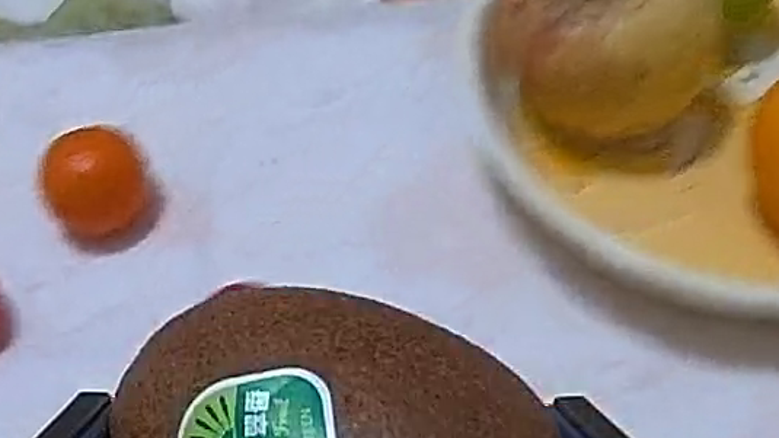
Q1. The apple stays where it is. Does the small tangerine need to be moved left or right to reach it?
(a) left
(b) right
A1. b

Q2. Is the small tangerine narrow enough to grasp if the fingers open to 2 centimeters?
(a) No
(b) Yes
A2. a

Q3. For moving the small tangerine to the apple, state the direction in the image: up or down.
(a) down
(b) up
A3. b

